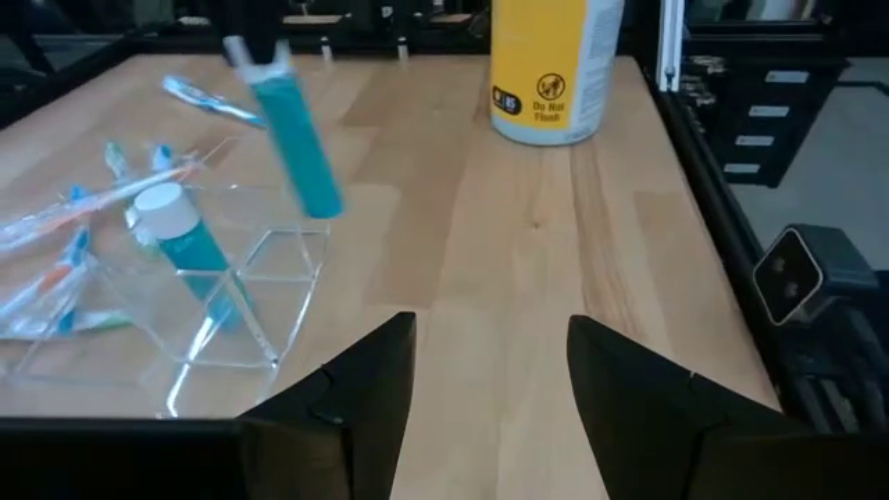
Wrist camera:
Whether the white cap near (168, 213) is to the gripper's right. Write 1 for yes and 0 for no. 0
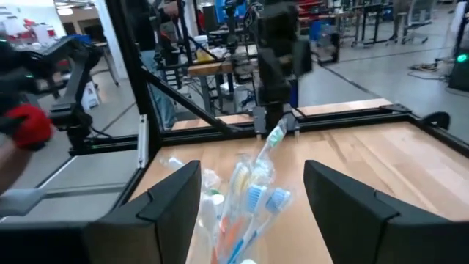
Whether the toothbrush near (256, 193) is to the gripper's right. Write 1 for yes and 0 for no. 1
